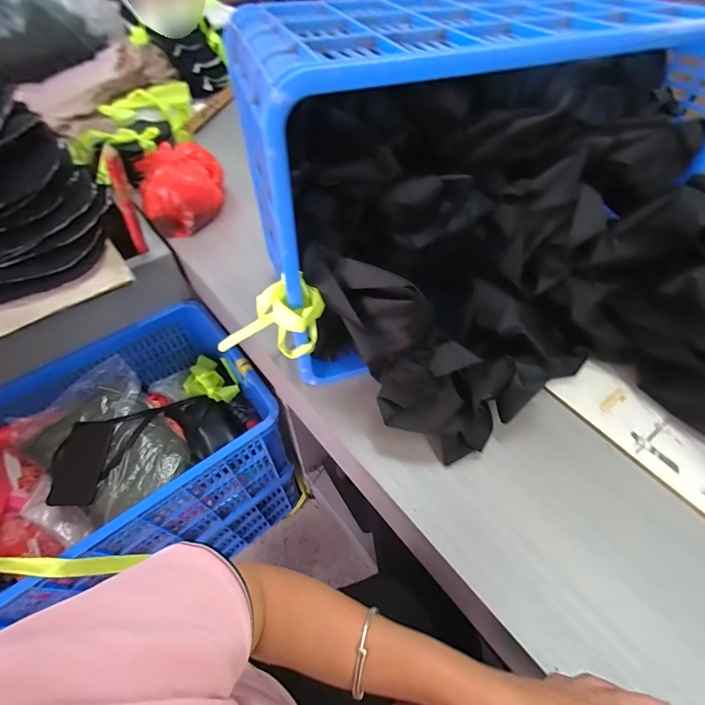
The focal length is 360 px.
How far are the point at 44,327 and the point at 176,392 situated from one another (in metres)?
0.35

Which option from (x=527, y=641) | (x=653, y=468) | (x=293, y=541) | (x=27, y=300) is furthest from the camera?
(x=293, y=541)

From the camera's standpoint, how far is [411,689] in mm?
288

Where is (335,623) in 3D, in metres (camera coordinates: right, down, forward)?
(-0.016, 0.260, 0.350)

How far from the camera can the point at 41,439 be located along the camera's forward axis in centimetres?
75.0

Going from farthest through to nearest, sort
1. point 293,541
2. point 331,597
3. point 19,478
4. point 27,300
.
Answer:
point 293,541 → point 19,478 → point 27,300 → point 331,597

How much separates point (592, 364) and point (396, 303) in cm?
39.3

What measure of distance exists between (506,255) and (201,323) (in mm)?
720

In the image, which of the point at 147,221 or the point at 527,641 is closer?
the point at 527,641

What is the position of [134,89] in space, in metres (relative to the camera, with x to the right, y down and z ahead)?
(-0.615, -0.742, 1.029)

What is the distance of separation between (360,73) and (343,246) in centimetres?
24.9

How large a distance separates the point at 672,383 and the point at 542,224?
317 millimetres

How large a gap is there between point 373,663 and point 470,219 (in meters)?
0.48

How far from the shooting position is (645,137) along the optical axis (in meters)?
0.47

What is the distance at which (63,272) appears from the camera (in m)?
0.68

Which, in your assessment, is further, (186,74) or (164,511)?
(186,74)

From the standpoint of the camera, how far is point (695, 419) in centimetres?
52.7

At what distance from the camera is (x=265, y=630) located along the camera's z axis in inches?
12.96

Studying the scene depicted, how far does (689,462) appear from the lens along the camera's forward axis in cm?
51.1

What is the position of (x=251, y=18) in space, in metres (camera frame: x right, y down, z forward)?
(-0.120, -0.397, 0.433)

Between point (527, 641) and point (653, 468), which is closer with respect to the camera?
point (527, 641)

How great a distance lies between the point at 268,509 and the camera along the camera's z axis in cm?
102.0

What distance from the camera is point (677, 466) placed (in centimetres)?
50.7
